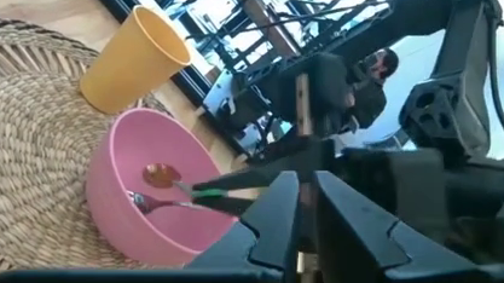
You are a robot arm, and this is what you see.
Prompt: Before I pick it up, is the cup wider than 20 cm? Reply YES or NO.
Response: NO

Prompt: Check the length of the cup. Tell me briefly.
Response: close to 12.7 cm

